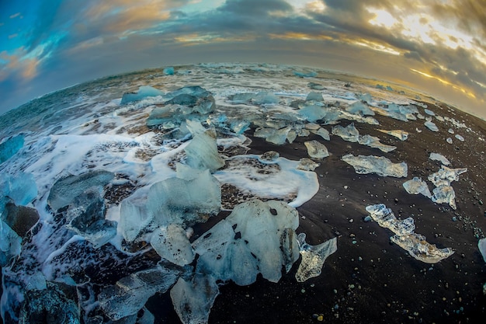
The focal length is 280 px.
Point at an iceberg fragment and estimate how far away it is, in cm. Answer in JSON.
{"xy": [407, 235], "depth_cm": 219.6}
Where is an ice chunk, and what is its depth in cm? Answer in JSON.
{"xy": [250, 243], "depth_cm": 192.4}
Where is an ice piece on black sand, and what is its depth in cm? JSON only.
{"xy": [136, 290], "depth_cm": 175.3}
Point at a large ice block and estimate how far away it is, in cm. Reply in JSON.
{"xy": [185, 200], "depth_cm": 226.4}
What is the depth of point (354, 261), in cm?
194.0
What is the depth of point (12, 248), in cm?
215.2
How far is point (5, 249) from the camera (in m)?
2.115
